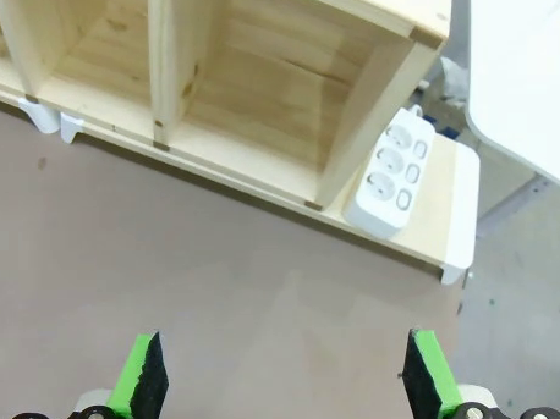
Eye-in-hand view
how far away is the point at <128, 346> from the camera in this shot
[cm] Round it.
The point at <128, 346> sits about 45 cm away.
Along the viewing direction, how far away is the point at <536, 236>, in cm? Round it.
Estimated at 186 cm.
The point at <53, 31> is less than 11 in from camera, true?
Nope.
